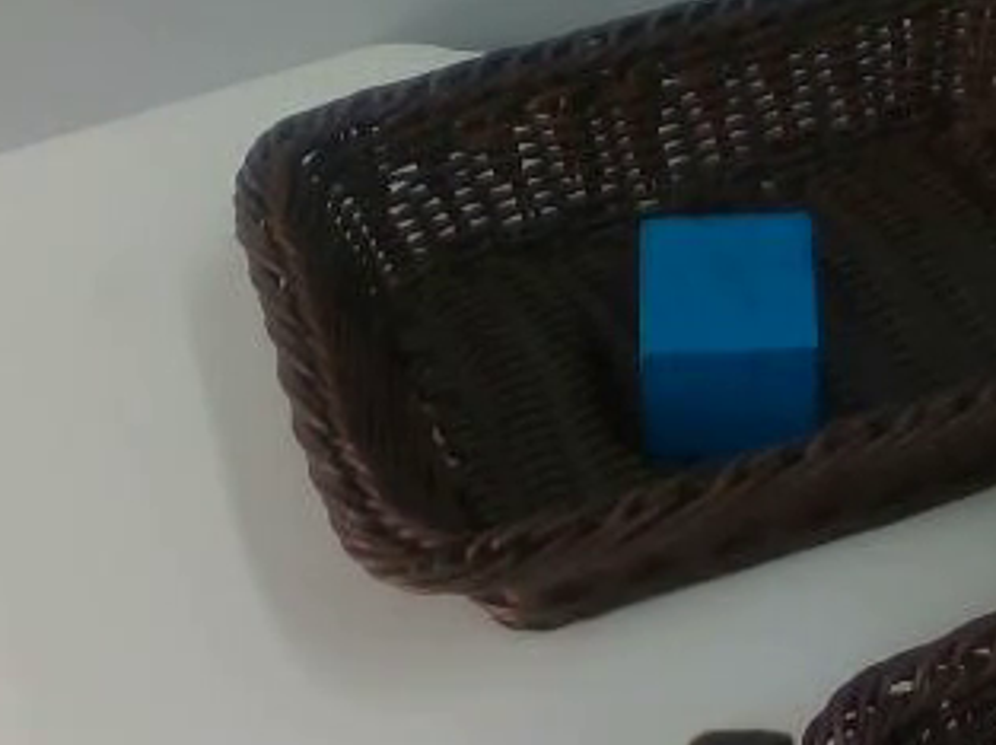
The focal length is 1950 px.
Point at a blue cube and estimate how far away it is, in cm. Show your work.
Location: (727, 281)
Endpoints: (641, 337), (816, 337)
Span in pixels = 816 - 641 = 175 px
Actual span ~ 4.8 cm
Distance = focal length * actual span / span in pixels = 1950 * 4.8 / 175 = 53.5 cm
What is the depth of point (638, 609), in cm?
55.0
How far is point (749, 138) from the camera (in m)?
0.642
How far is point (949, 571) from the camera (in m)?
0.553
